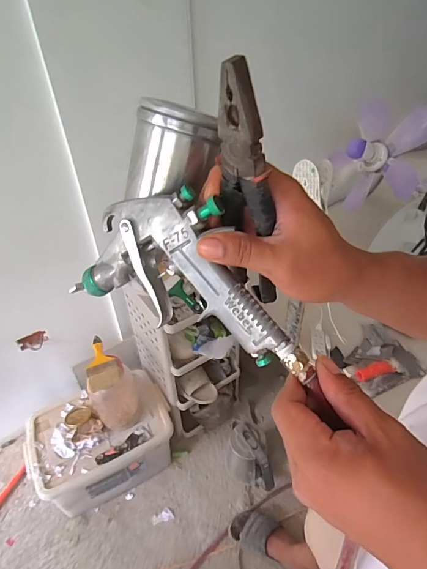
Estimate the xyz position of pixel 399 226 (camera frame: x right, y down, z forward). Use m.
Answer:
(0.711, -0.221, 1.335)

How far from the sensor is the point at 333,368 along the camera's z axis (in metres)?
0.237

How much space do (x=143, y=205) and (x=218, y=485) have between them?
1.350 meters

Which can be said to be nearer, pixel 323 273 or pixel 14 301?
pixel 323 273

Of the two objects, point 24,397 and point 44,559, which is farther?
point 24,397

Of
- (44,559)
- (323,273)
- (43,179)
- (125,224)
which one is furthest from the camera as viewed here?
(44,559)

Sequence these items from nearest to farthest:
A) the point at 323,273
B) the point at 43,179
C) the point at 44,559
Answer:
the point at 323,273, the point at 43,179, the point at 44,559

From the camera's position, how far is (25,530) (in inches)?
48.72

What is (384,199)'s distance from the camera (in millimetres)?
1498

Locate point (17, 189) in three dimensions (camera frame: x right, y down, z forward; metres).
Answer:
(-0.580, -0.281, 1.032)

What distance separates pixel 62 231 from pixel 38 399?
72.1 centimetres

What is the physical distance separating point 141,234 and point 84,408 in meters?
1.223

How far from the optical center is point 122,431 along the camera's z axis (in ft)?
4.074

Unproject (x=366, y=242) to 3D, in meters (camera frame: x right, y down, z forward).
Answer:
(0.701, -0.192, 1.596)

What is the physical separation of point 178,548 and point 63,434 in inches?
21.61

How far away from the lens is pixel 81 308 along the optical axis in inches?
51.65

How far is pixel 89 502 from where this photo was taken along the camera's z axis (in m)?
1.230

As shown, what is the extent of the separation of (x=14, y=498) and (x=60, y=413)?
369 millimetres

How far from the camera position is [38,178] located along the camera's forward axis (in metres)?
1.034

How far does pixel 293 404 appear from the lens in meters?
0.224

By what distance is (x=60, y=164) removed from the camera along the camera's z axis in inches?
40.93

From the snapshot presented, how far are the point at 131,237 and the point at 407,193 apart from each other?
3.175 ft

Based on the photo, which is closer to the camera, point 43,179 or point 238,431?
point 43,179
